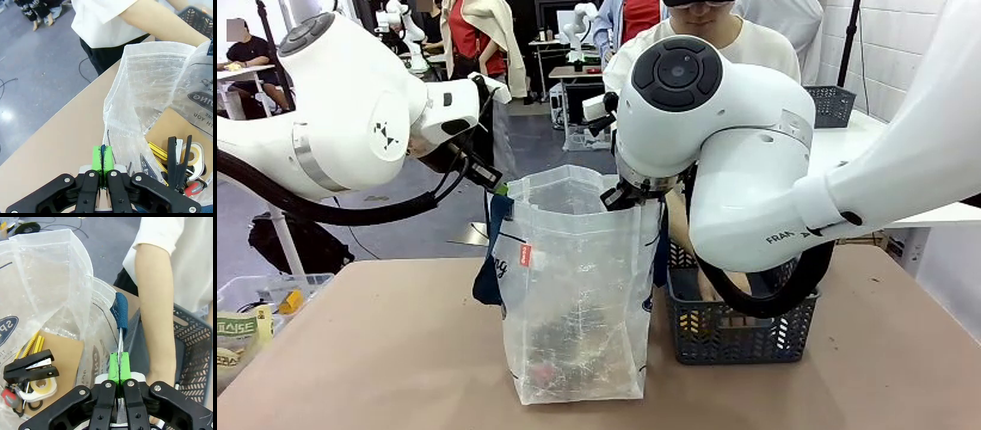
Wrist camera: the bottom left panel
**Question:** Please compare the point at 45,323 and the point at 148,249 and say which is nearer to the camera.
**Answer:** Of the point at 45,323 and the point at 148,249, the one in front from the camera's view is the point at 148,249.

**Question:** Please compare the point at 55,419 and the point at 179,226 and say which is nearer to the camera.
**Answer:** Of the point at 55,419 and the point at 179,226, the one in front from the camera's view is the point at 55,419.

**Question:** Please compare the point at 68,329 and the point at 56,407 and say which is nearer to the camera.
**Answer:** Of the point at 68,329 and the point at 56,407, the one in front from the camera's view is the point at 56,407.

